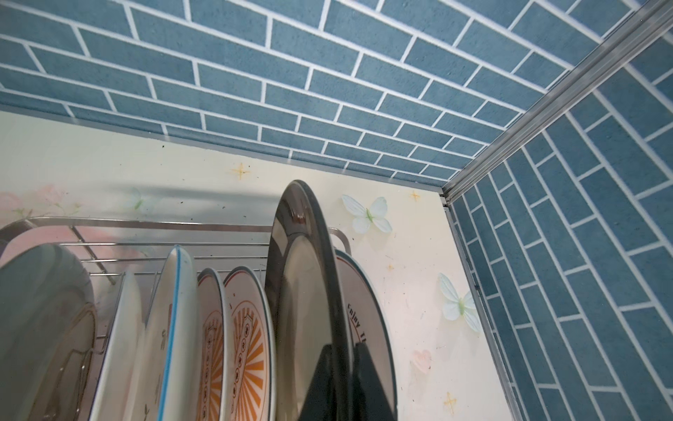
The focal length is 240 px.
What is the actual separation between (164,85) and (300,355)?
40.7 centimetres

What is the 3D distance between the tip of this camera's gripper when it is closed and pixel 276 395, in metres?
0.08

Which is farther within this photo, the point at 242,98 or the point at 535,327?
the point at 535,327

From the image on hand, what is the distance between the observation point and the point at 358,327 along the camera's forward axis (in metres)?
0.18

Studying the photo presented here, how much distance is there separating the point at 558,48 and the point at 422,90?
202mm

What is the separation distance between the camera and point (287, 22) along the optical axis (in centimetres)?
30.0

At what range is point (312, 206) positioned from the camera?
11.4 centimetres

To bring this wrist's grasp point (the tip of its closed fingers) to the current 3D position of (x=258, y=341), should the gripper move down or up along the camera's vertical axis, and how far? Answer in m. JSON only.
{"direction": "down", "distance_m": 0.032}

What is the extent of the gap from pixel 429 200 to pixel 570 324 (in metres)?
0.32

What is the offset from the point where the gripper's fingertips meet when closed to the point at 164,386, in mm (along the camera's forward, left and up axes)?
(15, 82, -21)

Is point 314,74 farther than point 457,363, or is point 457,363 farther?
point 457,363

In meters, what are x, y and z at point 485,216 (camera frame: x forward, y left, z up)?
(0.559, -0.337, 0.009)

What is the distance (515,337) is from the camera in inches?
18.64

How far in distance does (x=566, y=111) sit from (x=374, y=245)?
0.41 m

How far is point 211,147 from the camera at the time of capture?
43.6 centimetres

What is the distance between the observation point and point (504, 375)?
1.543 feet

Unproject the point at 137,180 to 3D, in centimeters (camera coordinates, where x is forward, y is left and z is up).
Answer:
(35.2, 30.5, 5.6)

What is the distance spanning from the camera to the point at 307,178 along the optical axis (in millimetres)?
468

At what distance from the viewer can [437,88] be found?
399 millimetres

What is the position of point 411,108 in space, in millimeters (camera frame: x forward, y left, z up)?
(427, -125, 189)

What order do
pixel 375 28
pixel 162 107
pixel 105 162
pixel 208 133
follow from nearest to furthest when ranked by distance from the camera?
pixel 375 28, pixel 105 162, pixel 162 107, pixel 208 133

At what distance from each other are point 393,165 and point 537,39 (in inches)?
11.58

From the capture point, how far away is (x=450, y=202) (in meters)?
0.65

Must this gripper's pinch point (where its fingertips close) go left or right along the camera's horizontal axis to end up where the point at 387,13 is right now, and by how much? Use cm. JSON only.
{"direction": "right", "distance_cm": 5.9}

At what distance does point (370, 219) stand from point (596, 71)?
41.6 cm

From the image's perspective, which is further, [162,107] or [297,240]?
[162,107]

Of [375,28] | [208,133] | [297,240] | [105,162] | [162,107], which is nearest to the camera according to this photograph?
[297,240]
